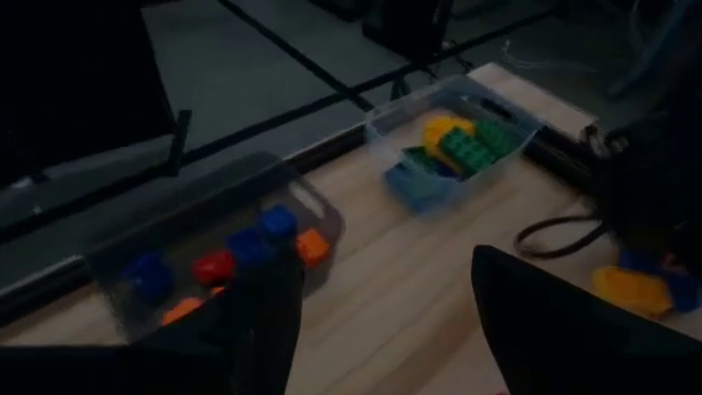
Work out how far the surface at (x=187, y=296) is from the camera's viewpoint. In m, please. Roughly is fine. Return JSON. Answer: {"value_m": 0.4}
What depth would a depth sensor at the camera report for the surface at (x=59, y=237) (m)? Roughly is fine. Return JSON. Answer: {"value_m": 1.4}
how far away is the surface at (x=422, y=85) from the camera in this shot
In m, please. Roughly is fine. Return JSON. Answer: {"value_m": 2.2}
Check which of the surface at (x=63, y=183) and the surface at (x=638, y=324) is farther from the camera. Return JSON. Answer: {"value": "surface at (x=63, y=183)"}
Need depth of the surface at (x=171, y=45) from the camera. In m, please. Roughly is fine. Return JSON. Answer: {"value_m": 2.3}
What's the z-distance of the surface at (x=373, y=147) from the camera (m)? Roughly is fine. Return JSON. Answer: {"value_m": 0.5}
